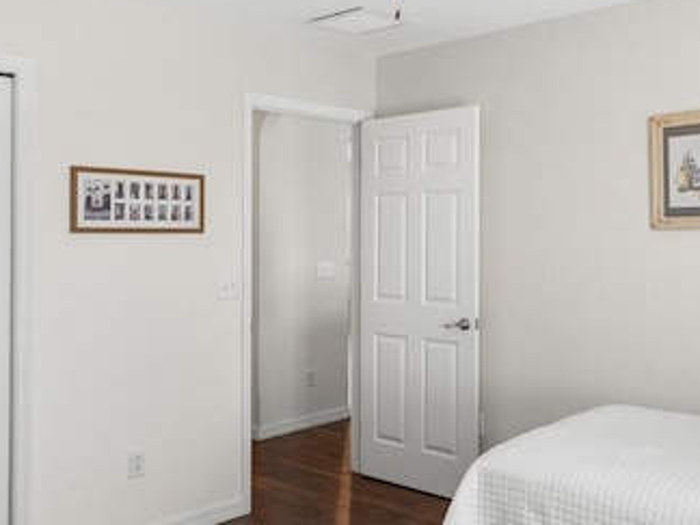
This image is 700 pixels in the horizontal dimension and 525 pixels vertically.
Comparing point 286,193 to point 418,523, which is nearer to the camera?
point 418,523

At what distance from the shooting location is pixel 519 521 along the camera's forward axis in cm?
264

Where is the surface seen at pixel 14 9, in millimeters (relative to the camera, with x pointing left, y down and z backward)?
(1344, -1018, -3377)

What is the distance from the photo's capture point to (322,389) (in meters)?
6.19

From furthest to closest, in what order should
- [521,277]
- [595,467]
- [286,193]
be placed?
[286,193] → [521,277] → [595,467]

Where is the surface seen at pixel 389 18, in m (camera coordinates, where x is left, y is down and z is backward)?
(-0.20, -1.19, -3.98)

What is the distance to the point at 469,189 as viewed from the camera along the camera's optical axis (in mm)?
4244

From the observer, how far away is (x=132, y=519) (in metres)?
3.83

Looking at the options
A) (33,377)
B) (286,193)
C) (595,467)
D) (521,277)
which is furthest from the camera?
(286,193)

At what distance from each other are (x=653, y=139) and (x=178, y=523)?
280 cm

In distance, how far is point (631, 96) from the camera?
368 centimetres

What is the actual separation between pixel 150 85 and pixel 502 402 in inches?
91.5

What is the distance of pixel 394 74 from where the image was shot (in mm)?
4756

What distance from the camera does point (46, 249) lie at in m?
3.50

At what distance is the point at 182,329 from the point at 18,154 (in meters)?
1.08

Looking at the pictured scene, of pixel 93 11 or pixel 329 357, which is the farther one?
pixel 329 357

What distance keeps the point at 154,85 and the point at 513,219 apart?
186 cm

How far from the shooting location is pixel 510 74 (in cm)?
416

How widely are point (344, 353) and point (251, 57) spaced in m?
2.73

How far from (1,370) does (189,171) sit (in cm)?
119

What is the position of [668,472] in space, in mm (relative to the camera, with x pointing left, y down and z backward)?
(-969, 635, -2485)

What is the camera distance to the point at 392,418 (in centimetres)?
465
